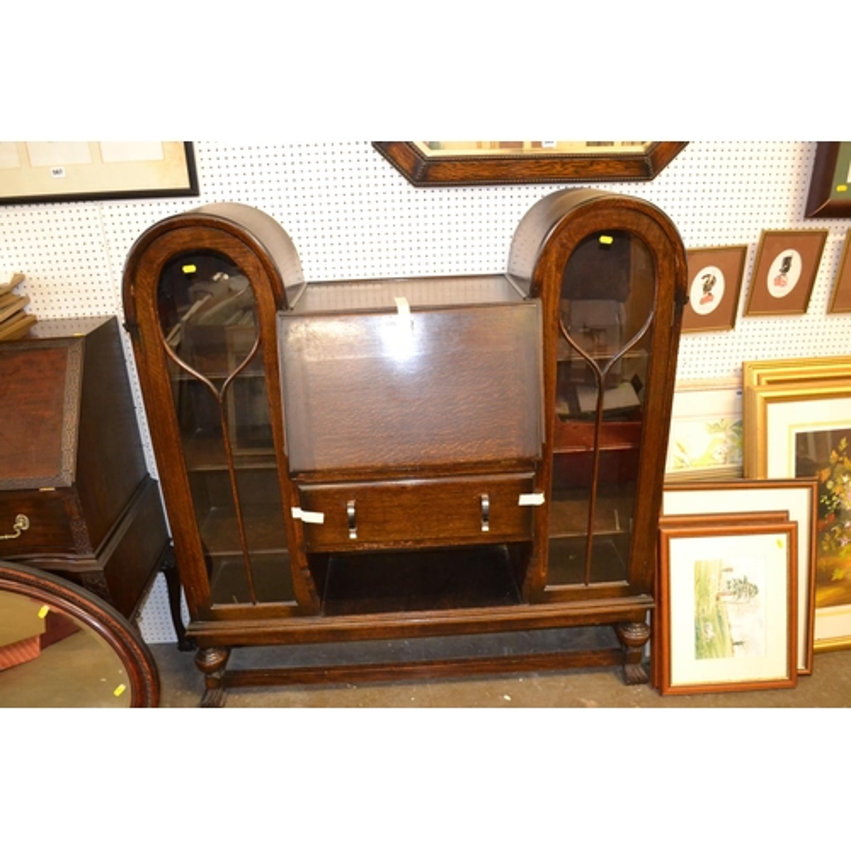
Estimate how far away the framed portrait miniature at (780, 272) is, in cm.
226.9
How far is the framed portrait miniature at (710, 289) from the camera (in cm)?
224.8
